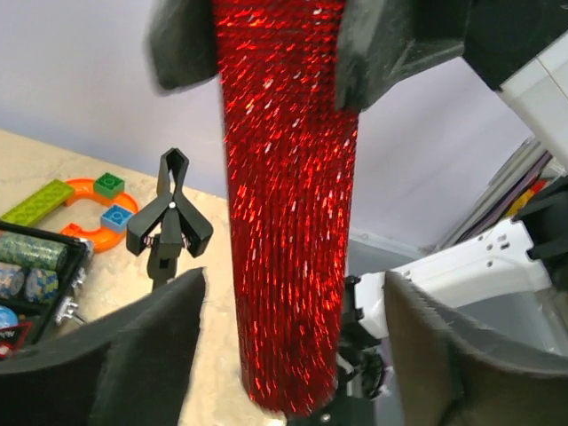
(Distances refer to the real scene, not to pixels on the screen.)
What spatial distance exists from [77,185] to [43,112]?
6.22 inches

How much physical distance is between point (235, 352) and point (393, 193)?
1.302 ft

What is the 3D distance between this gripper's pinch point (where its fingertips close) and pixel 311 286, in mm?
33

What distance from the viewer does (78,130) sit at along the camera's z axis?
0.676 metres

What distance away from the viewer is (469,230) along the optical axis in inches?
28.07

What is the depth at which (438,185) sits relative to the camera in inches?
26.69

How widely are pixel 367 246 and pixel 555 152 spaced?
49.1 centimetres

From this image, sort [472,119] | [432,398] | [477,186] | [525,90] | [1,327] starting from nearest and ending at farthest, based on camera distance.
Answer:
[432,398] → [525,90] → [1,327] → [472,119] → [477,186]

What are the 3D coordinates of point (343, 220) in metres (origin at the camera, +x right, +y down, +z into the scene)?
(0.018, 0.002, 0.112)

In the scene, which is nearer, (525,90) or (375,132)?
(525,90)

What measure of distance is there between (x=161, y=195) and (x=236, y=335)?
1.102 feet

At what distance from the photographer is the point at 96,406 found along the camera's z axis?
0.249ft

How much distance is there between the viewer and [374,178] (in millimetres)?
684

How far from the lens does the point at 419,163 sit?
65.2 cm

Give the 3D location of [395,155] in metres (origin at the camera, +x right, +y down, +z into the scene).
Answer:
(0.194, -0.099, 0.648)

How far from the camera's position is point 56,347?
8.0cm

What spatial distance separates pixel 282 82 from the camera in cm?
9.6

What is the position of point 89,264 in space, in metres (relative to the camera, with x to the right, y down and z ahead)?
(-0.253, 0.067, 0.515)

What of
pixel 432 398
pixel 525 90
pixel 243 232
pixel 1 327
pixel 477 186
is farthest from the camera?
pixel 477 186

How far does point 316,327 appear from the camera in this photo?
0.122m

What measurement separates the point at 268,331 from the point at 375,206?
0.633 meters

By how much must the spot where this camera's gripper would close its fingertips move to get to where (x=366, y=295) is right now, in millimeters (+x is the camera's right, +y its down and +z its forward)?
(92, 69, 284)

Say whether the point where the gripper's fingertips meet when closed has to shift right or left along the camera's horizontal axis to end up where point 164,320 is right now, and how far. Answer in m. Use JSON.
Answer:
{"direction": "left", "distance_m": 0.037}

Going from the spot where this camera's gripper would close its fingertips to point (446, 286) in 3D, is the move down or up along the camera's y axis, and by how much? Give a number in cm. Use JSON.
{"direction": "down", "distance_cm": 4.8}

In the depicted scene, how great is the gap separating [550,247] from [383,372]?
32.1 cm

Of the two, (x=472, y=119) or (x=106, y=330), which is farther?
(x=472, y=119)

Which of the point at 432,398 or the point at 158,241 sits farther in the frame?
the point at 158,241
